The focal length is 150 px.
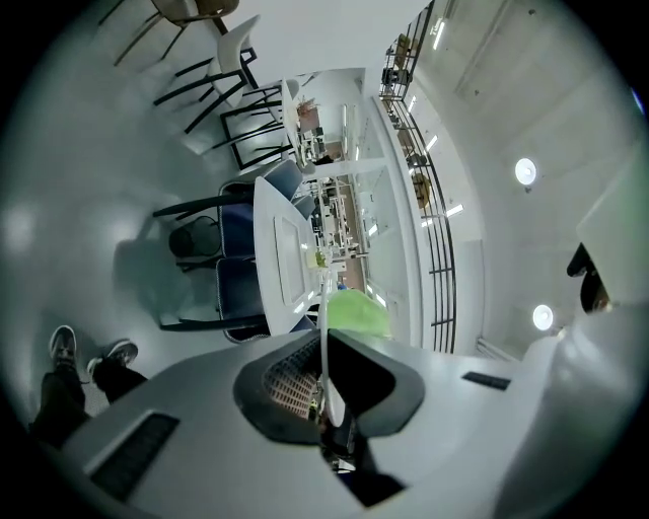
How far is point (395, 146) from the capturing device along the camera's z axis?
3.096m

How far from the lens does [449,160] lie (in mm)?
3342

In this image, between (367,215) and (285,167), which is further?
(367,215)

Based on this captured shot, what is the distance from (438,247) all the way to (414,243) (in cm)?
74.0

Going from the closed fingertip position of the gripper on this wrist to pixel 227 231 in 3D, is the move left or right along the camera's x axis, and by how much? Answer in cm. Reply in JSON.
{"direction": "left", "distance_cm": 53.8}

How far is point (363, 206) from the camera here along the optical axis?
10.960 ft

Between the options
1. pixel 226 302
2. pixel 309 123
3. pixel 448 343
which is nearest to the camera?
pixel 226 302

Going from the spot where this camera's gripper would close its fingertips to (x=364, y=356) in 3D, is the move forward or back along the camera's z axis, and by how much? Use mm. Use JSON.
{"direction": "back", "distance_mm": 41}

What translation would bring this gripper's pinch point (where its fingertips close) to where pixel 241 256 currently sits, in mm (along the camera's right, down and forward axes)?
(-505, -41, 748)

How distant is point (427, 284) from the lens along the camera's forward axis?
2945 mm

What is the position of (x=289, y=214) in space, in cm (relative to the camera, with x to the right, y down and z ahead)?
(-21.2, -24.8, 90.3)

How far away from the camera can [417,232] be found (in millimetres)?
2997

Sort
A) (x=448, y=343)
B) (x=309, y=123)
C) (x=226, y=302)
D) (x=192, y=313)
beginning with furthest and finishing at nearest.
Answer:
1. (x=448, y=343)
2. (x=309, y=123)
3. (x=192, y=313)
4. (x=226, y=302)

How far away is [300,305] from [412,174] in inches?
164.65

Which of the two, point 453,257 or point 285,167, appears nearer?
point 285,167

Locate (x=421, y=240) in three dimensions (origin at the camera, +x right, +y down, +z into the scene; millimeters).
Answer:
(2094, -308, 2989)

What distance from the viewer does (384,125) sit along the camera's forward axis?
10.500ft

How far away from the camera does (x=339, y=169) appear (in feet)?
10.678

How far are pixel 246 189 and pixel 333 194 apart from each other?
326.6cm

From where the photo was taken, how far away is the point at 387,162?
3.186 metres

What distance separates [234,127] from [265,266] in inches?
76.77

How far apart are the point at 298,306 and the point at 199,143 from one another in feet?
5.036

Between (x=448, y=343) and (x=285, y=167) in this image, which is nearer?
(x=285, y=167)

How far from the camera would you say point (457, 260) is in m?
3.163

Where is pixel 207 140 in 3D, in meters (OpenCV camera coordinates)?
(-1.056, -1.037, 0.986)

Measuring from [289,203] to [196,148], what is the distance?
992 millimetres

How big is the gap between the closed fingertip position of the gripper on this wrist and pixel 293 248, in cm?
81.8
